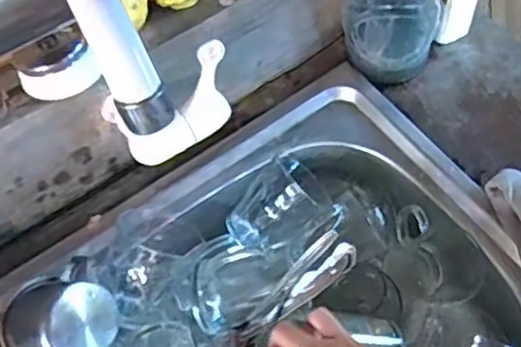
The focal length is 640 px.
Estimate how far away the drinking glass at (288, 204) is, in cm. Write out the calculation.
Edges: (308, 170), (244, 246)
Real size: about 9.6 cm
Size in pixels = sqrt((308 - 244)^2 + (246 - 170)^2) = 99 px
Depth = focal length * real size / size in pixels = 640 * 9.6 / 99 = 62.1 cm
